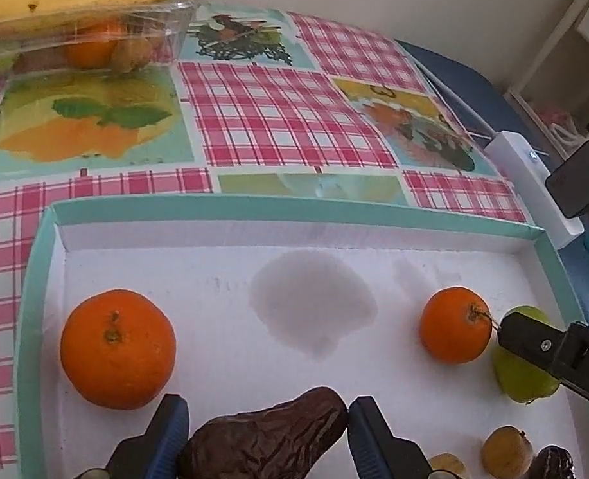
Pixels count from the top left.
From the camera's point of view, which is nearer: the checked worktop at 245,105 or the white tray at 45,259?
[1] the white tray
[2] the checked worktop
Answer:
1
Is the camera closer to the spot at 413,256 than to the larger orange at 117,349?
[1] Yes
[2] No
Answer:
2
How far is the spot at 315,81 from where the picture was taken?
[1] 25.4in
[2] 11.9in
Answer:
2
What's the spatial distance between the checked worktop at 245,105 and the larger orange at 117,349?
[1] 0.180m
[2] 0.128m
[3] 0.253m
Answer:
1
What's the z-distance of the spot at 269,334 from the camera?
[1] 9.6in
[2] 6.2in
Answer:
2
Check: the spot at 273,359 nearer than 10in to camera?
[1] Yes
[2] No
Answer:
1
